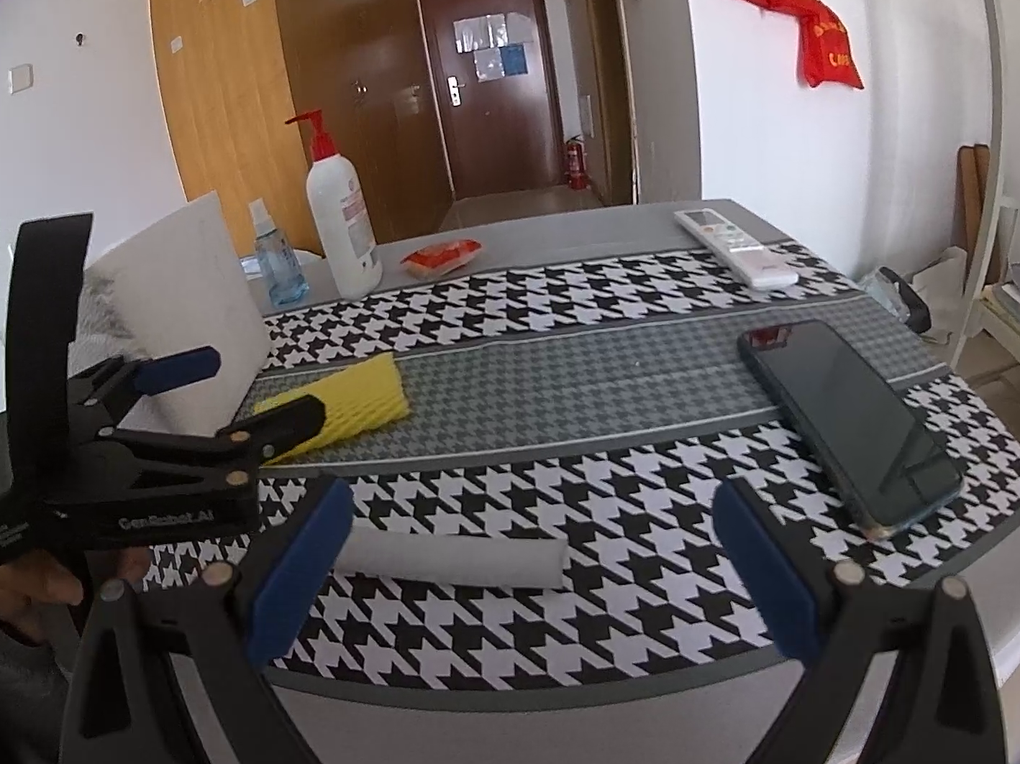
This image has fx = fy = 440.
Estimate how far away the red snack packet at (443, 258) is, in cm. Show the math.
Physical size ~ 8.1 cm
Edge pixels: (408, 270), (482, 246)
Apparent size = sqrt((482 - 408)**2 + (270 - 246)**2) = 78 px
Depth = focal length * physical size / apparent size = 440 * 8.1 / 78 = 45.7 cm
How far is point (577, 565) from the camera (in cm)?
16.7
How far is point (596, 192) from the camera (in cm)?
321.5
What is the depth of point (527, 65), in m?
3.111
